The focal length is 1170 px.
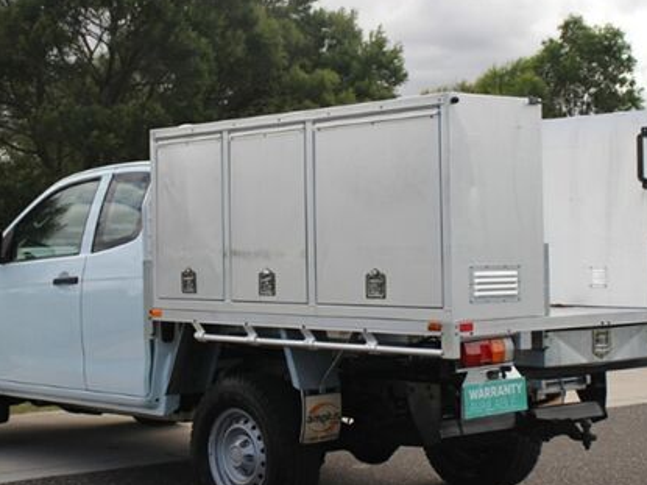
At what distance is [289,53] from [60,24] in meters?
6.79

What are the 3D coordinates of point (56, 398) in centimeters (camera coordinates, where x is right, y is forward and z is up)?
(-192, 840, -112)

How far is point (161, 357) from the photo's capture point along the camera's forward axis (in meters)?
7.47

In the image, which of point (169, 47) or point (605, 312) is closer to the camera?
point (605, 312)

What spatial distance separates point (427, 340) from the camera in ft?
19.3

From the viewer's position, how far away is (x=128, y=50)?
22.7 metres

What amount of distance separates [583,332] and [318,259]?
1.52m

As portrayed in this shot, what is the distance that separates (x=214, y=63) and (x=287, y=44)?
4.19m

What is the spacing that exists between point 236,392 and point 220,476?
538mm

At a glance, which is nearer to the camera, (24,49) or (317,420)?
(317,420)

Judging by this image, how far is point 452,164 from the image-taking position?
18.8 ft

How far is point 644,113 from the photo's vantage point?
22.8 ft

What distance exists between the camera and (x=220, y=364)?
726cm

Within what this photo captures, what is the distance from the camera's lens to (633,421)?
36.3ft

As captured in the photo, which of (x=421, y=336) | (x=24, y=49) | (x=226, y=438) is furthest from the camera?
(x=24, y=49)

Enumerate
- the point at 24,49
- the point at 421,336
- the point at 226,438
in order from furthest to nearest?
1. the point at 24,49
2. the point at 226,438
3. the point at 421,336

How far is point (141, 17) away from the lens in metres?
22.4

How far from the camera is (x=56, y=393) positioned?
27.4 feet

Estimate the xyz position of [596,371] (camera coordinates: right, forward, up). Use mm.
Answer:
(1557, 6662, -738)

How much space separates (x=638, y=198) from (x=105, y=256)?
357 centimetres

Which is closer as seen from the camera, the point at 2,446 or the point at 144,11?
the point at 2,446

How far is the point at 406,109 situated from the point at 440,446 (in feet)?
8.67

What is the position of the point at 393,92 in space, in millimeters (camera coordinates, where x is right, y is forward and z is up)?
(1710, 28421, 3649)
